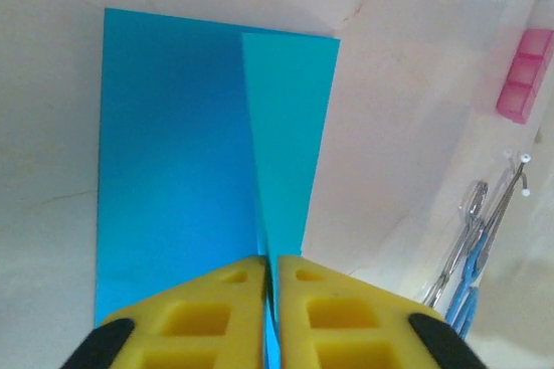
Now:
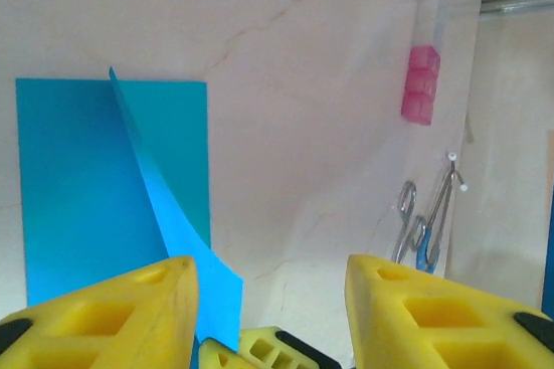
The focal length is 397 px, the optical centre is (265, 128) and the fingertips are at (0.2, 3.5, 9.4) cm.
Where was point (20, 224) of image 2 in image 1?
[94, 212]
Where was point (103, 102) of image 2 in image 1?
[212, 55]
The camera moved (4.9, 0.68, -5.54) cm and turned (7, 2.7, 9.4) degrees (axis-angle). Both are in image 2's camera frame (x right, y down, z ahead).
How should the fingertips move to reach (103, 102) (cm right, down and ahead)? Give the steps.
Match in image 1: (212, 55)
Lens distortion: small
Corrected for the turn = (212, 55) rotated by (-7, -2.7, -9.4) degrees = (186, 115)
Shift in x = 186 - 103 = 83 px
Pixels from centre = 186 - 265 = -79 px
Depth = (focal length * move right - pixels from centre * move ahead) / shift = (397 * 4.9 - (-79) * (-5.54)) / 83 = (1945.3 - 437.66) / 83 = 1507.64 / 83 = 18.2 cm
Right of the camera = (x - centre x) * depth / focal length = (103 - 265) * 18.2 / 397 = -7.4 cm
Down from the camera = (y - centre y) * depth / focal length = (102 - 128) * 18.2 / 397 = -1.2 cm
Offset = (right, down, depth) - fingertips = (-7.4, -1.2, 18.2) - (0.2, 3.5, 9.4) = (-7.6, -4.7, 8.8) cm
Would closing now pinch that exact spot? no
